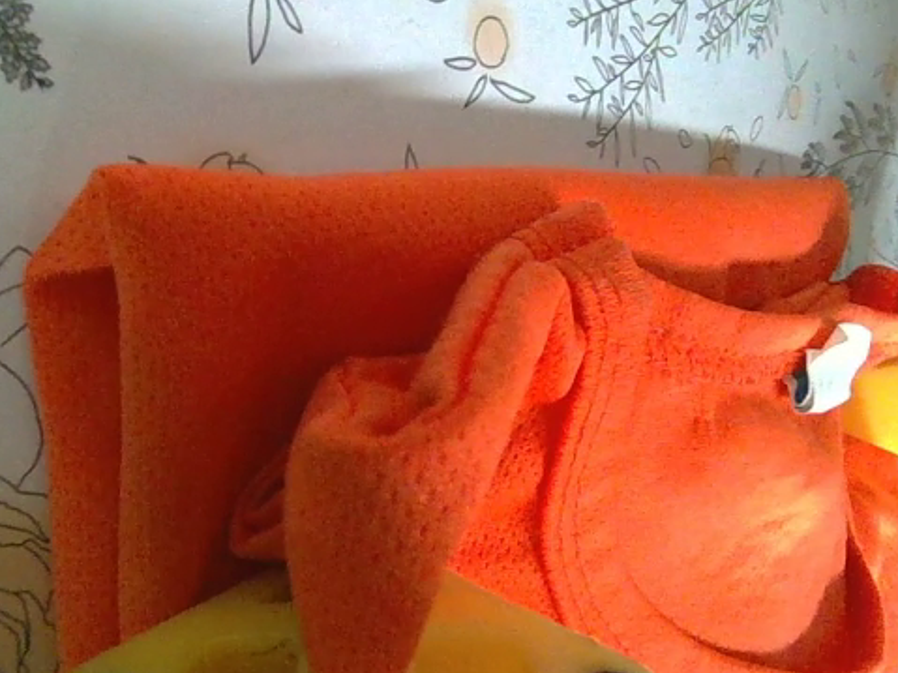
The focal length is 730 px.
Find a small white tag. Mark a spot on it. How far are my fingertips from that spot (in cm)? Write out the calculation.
Where the fingertips would meet: at (357, 594), depth ≈ 9.4 cm
Small white tag: at (829, 368), depth ≈ 13.0 cm
Forward = object depth − fingertip depth = 13.0 − 9.4 = 3.6 cm
Right of the fingertips ≈ 8.5 cm
Down from the fingertips ≈ -2.7 cm
Total distance = √(forward² + right² + down²) = √(3.6² + 8.5² + (-2.7)²) = 9.6 cm
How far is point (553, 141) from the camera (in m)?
0.13
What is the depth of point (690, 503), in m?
0.11
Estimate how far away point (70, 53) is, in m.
0.07
